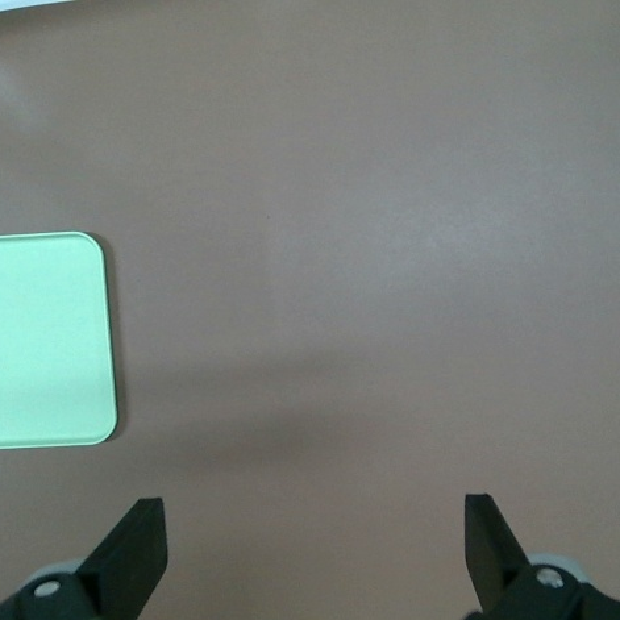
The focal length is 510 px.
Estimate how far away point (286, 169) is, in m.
0.619
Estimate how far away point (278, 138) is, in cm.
61.7
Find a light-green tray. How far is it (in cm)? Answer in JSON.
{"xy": [20, 375], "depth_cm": 63.8}
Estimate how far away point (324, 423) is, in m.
0.640
